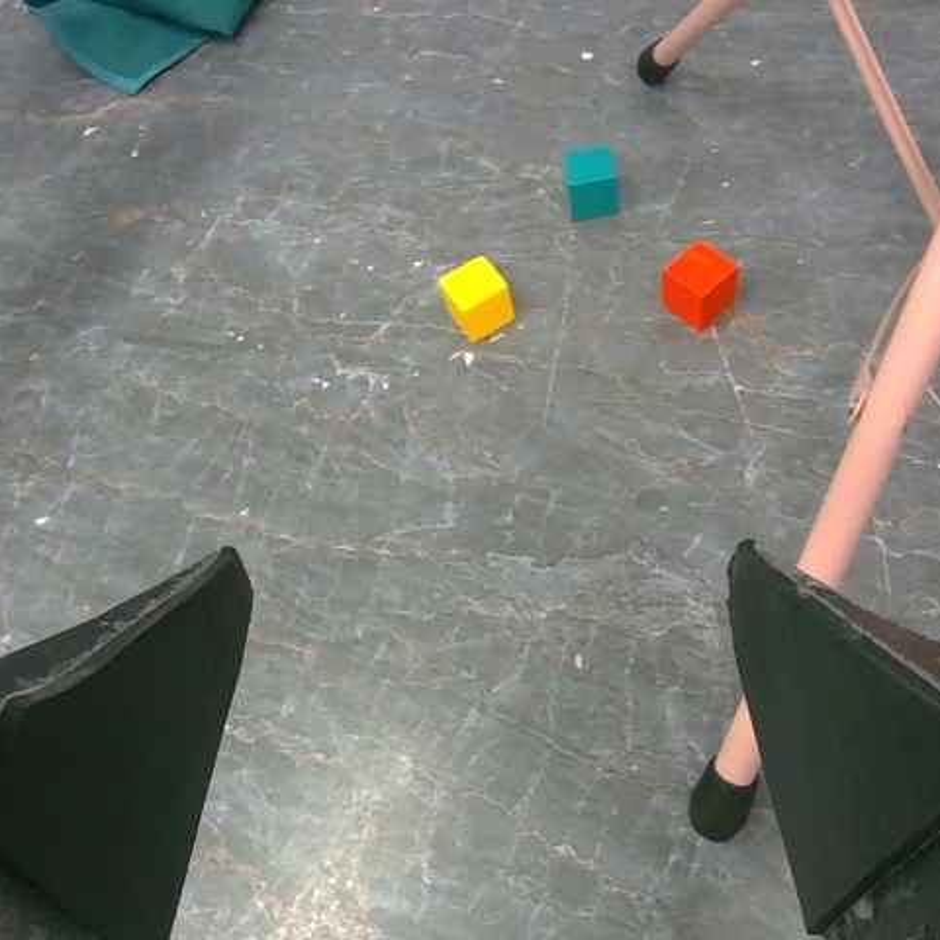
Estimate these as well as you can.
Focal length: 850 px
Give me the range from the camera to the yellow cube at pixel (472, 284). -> 40.1 centimeters
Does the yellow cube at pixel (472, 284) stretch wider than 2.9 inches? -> no
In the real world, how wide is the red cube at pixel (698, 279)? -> 3.5 centimeters
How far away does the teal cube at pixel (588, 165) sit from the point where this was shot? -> 42.5 centimeters
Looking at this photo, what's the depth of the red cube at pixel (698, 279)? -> 38.1 centimeters
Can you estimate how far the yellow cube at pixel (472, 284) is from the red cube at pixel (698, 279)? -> 10.4 centimeters
